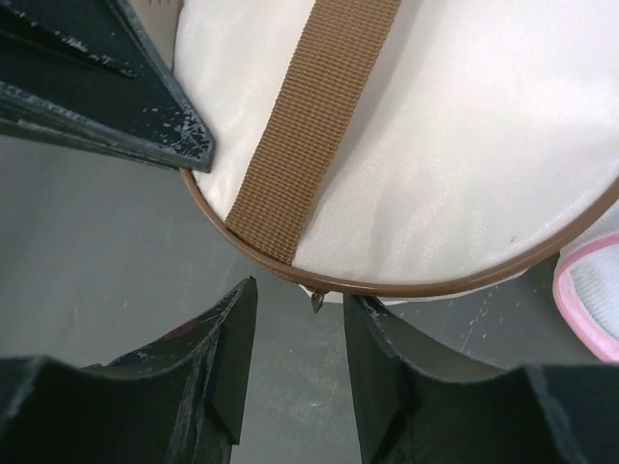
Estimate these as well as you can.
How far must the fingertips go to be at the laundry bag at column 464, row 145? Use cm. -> Distance from the claw tips to the laundry bag at column 464, row 145 is estimated at 7.8 cm.
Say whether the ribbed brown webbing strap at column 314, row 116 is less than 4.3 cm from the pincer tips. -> No
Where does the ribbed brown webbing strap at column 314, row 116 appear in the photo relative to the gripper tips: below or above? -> The ribbed brown webbing strap at column 314, row 116 appears above the gripper tips in the photo.
